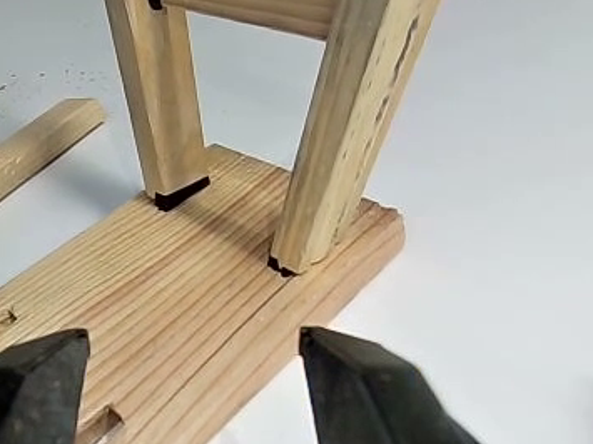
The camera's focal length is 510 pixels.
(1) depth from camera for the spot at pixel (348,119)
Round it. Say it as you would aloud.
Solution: Nineteen centimetres.
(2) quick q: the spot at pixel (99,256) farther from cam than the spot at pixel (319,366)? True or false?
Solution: True.
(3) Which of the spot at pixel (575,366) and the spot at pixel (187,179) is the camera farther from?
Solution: The spot at pixel (187,179).
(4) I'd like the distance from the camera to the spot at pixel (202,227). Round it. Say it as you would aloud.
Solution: Twenty-six centimetres.
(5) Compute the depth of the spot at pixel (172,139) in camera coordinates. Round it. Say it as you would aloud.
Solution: Twenty-six centimetres.
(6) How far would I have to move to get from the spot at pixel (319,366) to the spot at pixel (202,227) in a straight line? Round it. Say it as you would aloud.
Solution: Eighteen centimetres.
